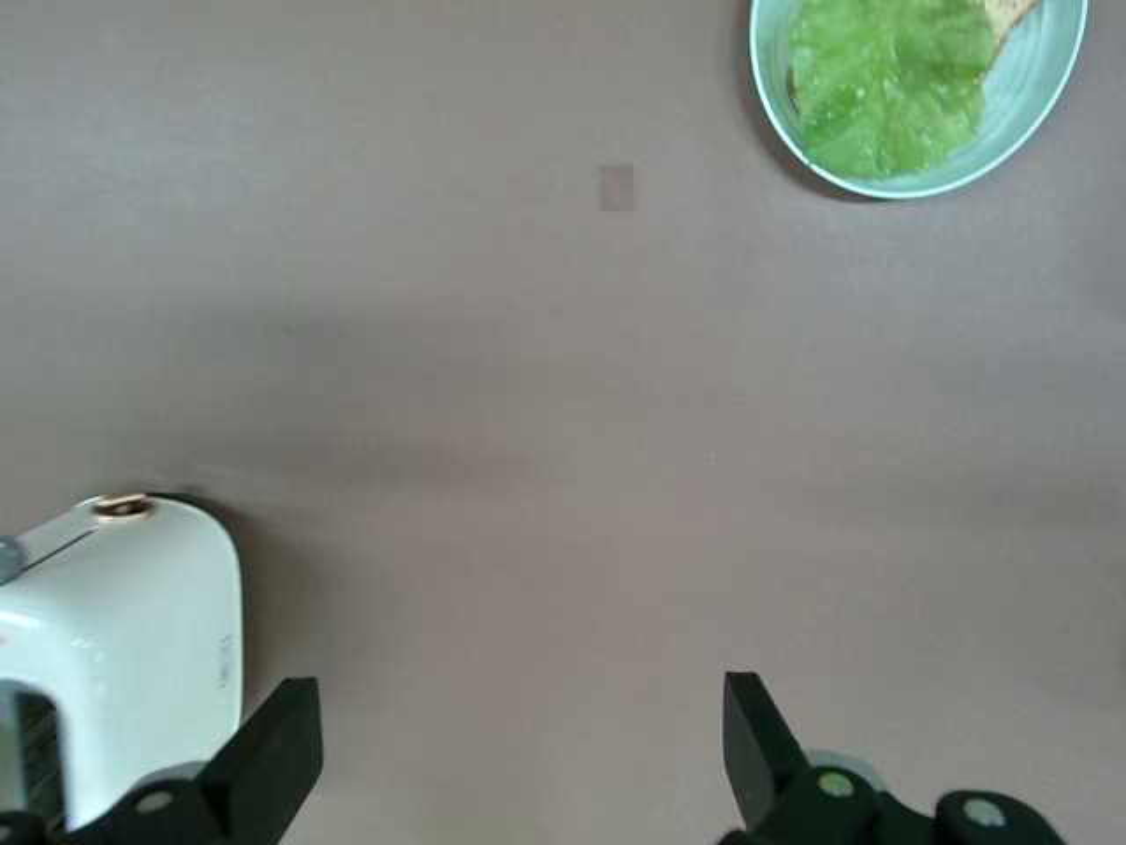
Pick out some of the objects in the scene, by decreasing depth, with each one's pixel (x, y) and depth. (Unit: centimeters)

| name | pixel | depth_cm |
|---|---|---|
| light green bowl | [1038, 57] | 42.1 |
| green lettuce leaf | [882, 88] | 40.3 |
| white toaster | [122, 634] | 40.3 |

